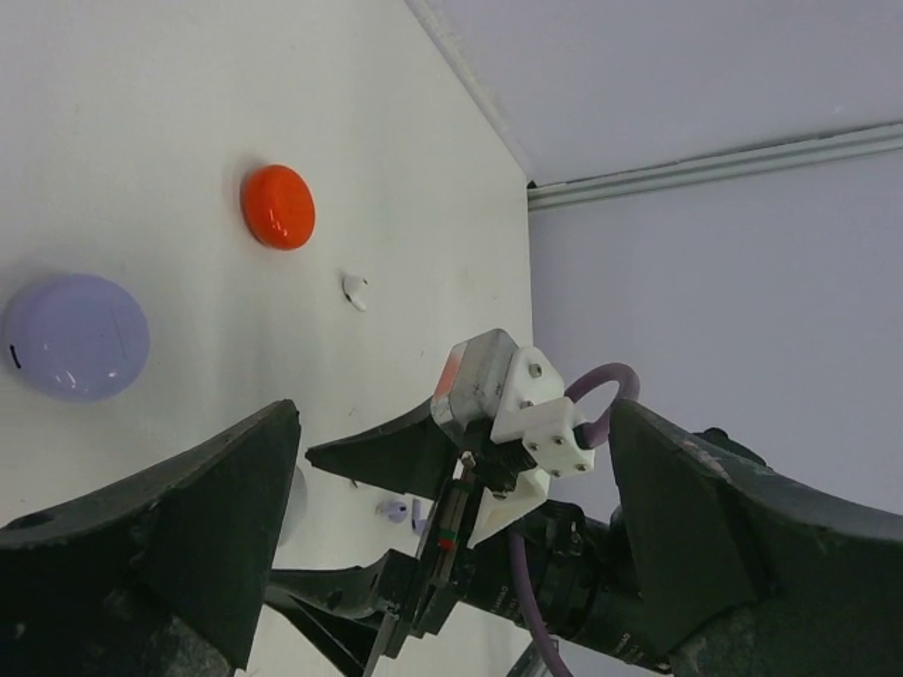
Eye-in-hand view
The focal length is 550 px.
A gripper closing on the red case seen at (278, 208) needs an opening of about 44 millimeters.
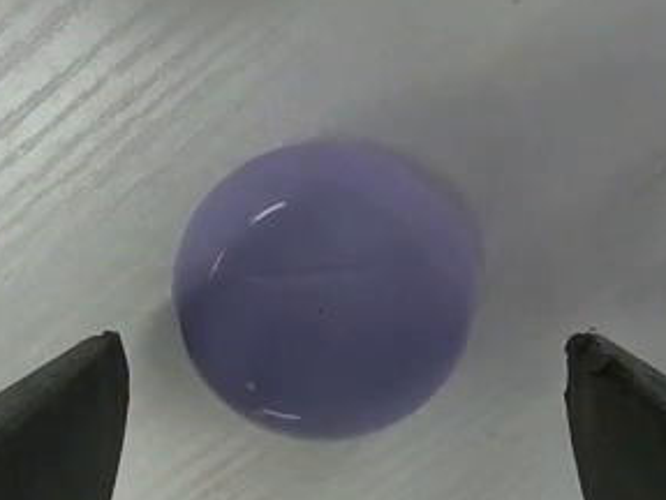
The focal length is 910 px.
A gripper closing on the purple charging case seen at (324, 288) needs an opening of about 49 millimeters.
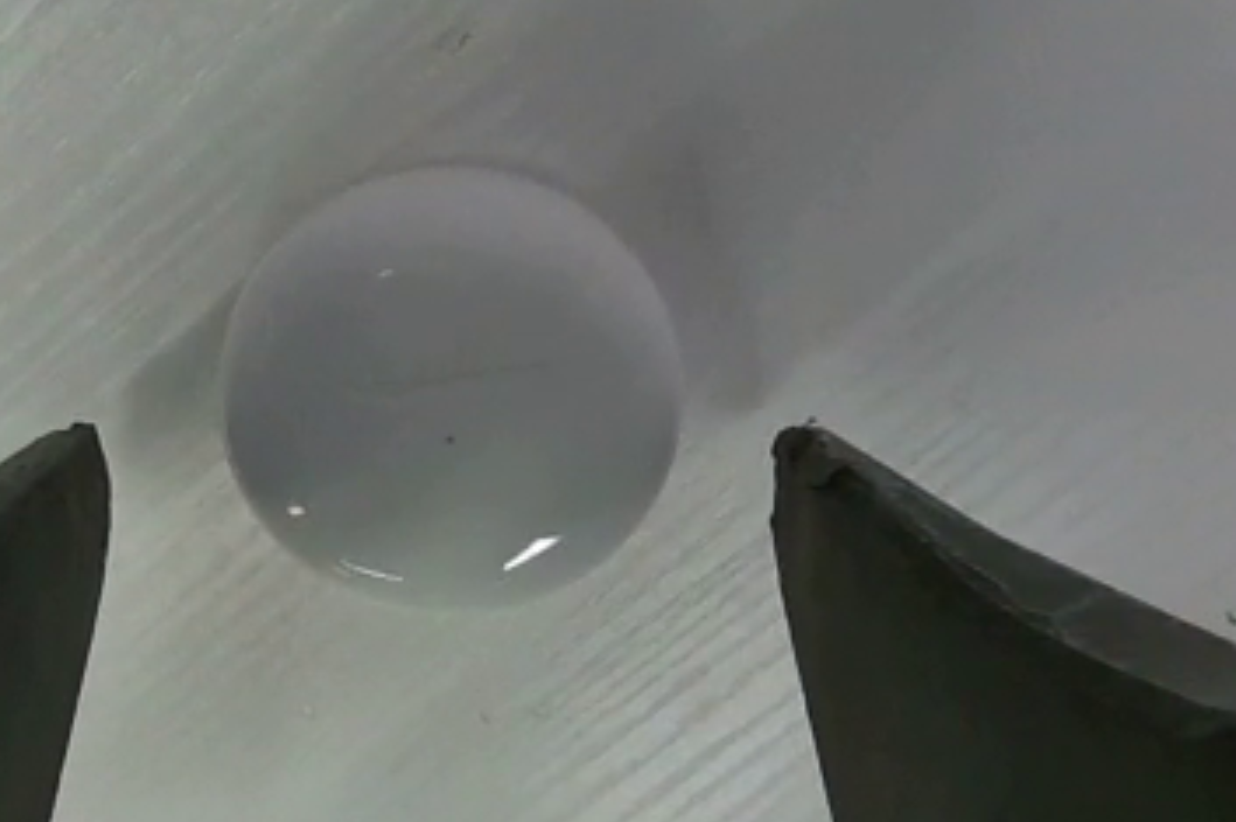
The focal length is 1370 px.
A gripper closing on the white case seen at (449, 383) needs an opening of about 50 millimeters.
